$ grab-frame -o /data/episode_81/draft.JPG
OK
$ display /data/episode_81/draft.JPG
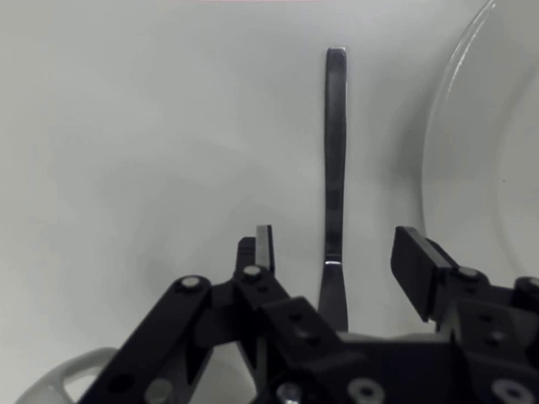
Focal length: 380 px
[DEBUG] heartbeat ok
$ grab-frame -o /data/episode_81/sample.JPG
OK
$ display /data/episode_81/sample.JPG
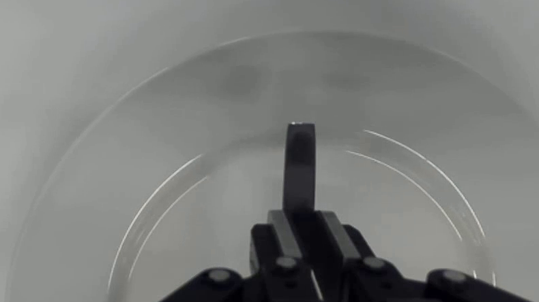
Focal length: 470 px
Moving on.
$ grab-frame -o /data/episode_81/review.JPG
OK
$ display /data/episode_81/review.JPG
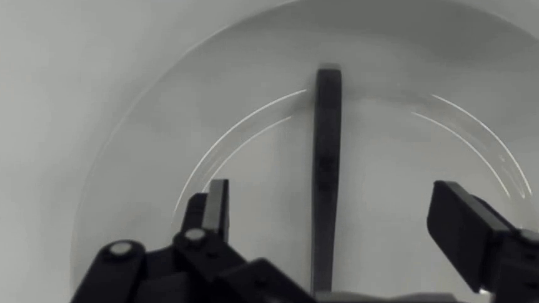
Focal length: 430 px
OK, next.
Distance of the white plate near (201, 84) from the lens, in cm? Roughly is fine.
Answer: Around 18 cm
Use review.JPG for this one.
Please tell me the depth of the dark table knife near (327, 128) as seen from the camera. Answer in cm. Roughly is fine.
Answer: Around 19 cm
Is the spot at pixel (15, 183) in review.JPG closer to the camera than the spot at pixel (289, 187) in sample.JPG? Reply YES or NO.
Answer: NO
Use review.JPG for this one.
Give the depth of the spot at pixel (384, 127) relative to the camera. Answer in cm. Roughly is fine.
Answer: Around 20 cm
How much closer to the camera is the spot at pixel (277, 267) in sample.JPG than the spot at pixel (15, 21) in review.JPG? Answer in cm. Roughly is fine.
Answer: 7 cm
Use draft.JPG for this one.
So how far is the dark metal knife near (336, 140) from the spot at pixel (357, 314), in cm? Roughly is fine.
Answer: Around 9 cm
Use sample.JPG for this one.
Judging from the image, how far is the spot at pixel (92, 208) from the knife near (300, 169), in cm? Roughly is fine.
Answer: Around 9 cm
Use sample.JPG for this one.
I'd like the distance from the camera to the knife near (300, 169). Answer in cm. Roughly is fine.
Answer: Around 17 cm
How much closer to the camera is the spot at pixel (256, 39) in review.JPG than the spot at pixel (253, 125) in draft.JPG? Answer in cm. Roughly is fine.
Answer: 3 cm
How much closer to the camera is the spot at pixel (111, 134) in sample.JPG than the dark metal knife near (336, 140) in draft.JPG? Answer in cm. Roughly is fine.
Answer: 3 cm
